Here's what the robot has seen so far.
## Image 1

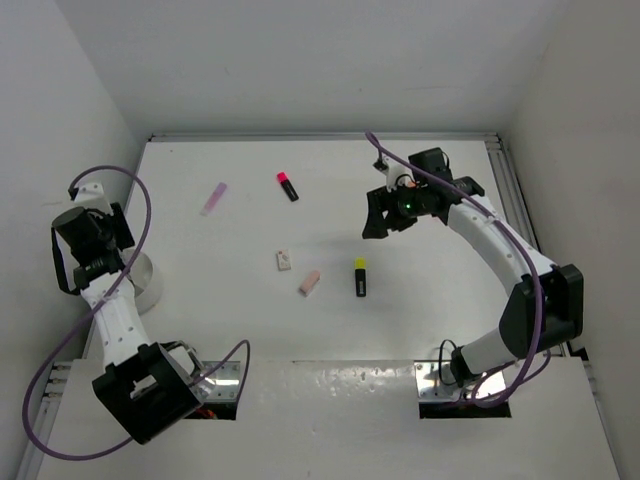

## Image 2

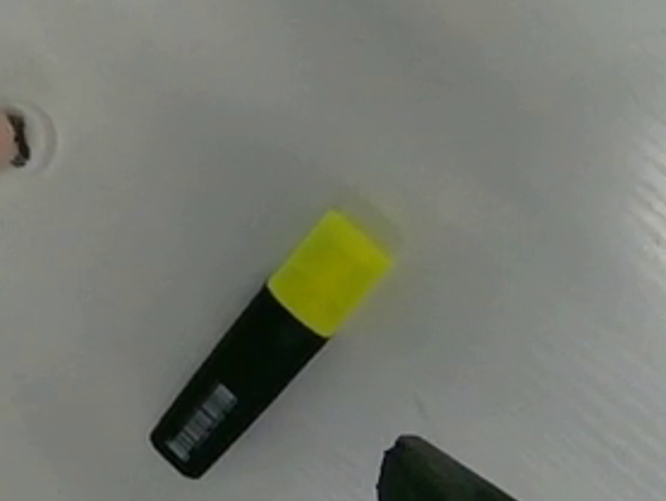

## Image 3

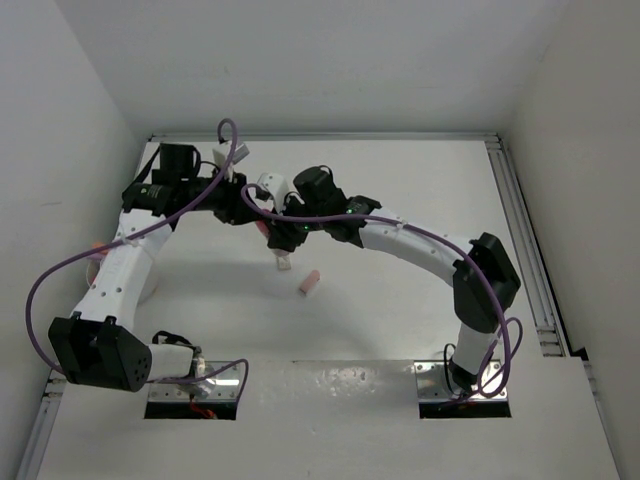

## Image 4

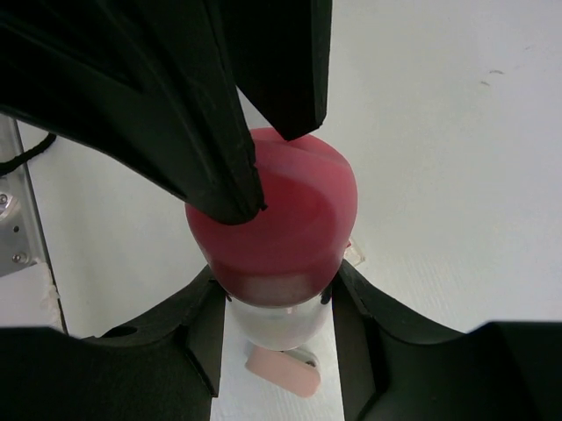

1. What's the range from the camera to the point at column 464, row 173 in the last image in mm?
324
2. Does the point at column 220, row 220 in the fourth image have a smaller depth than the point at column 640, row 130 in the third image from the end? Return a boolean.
True
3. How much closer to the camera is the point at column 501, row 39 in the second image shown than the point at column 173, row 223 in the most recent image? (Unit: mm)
45
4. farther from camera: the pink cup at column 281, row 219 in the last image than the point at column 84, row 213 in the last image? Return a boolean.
False
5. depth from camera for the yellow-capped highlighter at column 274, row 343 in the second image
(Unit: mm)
304
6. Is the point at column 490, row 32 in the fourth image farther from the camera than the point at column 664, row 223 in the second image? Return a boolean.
True
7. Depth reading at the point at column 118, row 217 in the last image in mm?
343
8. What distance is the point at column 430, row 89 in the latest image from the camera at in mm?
337
